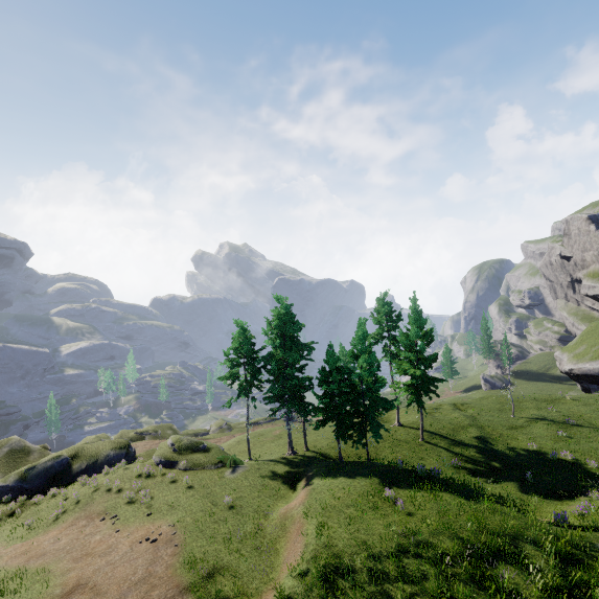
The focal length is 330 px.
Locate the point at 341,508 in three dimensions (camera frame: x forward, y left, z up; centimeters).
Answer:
(1860, -225, -1147)

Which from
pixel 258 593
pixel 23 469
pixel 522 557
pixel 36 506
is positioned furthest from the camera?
pixel 23 469

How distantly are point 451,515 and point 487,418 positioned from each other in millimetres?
21739

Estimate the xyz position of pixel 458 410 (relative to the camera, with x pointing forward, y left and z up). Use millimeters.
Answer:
(38185, -17659, -12459)

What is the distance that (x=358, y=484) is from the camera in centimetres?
2055

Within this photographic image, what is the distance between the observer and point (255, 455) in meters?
32.2

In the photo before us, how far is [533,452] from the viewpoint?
28531 mm

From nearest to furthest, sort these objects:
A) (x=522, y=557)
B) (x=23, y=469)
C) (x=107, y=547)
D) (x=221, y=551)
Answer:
(x=522, y=557)
(x=221, y=551)
(x=107, y=547)
(x=23, y=469)

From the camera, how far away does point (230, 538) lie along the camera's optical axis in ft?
61.9

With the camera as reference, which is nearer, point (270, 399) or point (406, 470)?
point (406, 470)

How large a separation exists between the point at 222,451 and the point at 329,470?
1086 cm

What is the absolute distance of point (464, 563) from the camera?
14111 millimetres

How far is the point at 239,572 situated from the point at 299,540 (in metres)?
3.26

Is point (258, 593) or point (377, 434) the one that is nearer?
point (258, 593)

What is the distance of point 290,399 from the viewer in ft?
92.8

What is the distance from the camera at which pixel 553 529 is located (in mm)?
16785

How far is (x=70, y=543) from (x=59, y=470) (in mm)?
12556

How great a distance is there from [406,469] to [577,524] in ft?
28.1

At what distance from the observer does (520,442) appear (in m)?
30.5

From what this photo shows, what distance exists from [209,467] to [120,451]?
1083 centimetres

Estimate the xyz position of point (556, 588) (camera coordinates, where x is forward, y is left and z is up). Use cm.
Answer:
(1321, -970, -1095)

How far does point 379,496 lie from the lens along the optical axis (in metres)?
19.4

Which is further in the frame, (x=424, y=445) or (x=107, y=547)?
(x=424, y=445)
